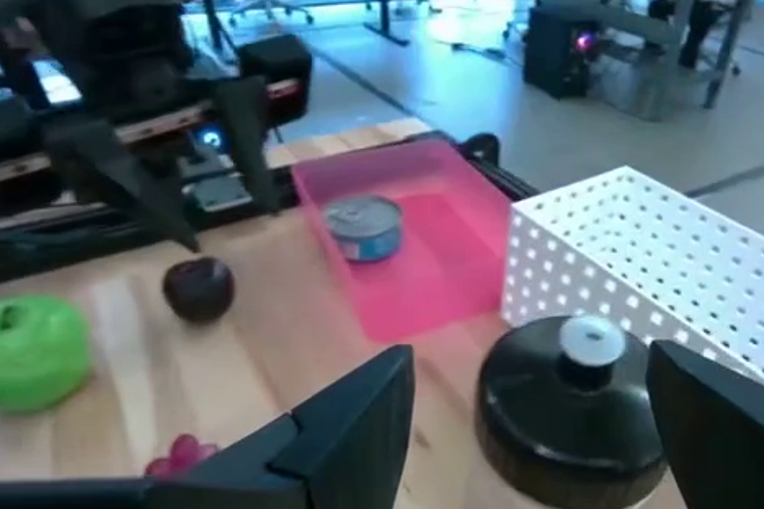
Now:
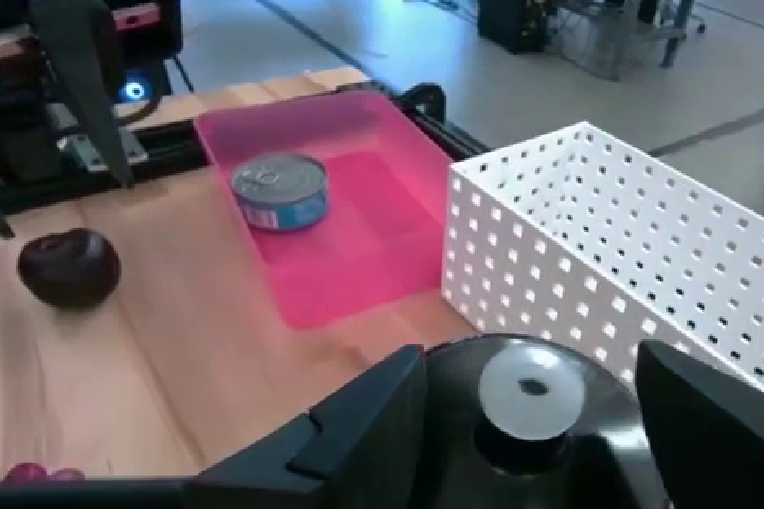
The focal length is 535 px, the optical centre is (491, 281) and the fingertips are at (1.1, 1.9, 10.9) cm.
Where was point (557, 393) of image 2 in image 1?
[607, 340]
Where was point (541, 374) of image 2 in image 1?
[598, 331]
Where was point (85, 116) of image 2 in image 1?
[249, 167]
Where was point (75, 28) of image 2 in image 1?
[244, 101]
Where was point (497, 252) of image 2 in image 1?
[551, 276]
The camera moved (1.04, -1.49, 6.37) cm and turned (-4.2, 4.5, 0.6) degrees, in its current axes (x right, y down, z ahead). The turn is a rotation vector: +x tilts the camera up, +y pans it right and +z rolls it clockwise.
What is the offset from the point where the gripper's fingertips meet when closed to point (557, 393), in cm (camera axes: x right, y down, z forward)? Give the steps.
Match in image 1: (607, 340)
Lens distortion: small
Corrected for the turn = (607, 340) rotated by (4.2, -4.5, -0.6) degrees = (564, 299)
Disparity in y = 299 - 393 = -94 px
Pixels from centre = 299 - 281 = 18 px
Depth = (focal length * move down - pixels from centre * move ahead) / disparity = (535 * (-1.49) - 18 * 6.37) / (-94) = (-797.15 - 114.66) / (-94) = -911.81 / (-94) = 9.7 cm
Right of the camera = (x - centre x) * depth / focal length = (557 - 491) * 9.7 / 535 = 1.2 cm
Down from the camera = (y - centre y) * depth / focal length = (393 - 281) * 9.7 / 535 = 2.0 cm
From the fingertips = (right, down, depth) - fingertips = (1.2, 2.0, 9.7) - (1.1, 1.9, 10.9) = (0.1, 0.1, -1.2) cm
Between the fingers? yes
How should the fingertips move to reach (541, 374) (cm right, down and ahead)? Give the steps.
Match in image 1: (598, 331)
Lens distortion: small
Corrected for the turn = (598, 331) rotated by (4.2, -4.5, -0.6) degrees = (555, 290)
Disparity in y = 290 - 374 = -84 px
Pixels from centre = 290 - 281 = 9 px
Depth = (focal length * move down - pixels from centre * move ahead) / disparity = (535 * (-1.49) - 9 * 6.37) / (-84) = (-797.15 - 57.33) / (-84) = -854.48 / (-84) = 10.2 cm
Right of the camera = (x - centre x) * depth / focal length = (541 - 491) * 10.2 / 535 = 1.0 cm
Down from the camera = (y - centre y) * depth / focal length = (374 - 281) * 10.2 / 535 = 1.8 cm
From the fingertips = (right, down, depth) - fingertips = (1.0, 1.8, 10.2) - (1.1, 1.9, 10.9) = (-0.1, -0.1, -0.7) cm
Between the fingers? yes
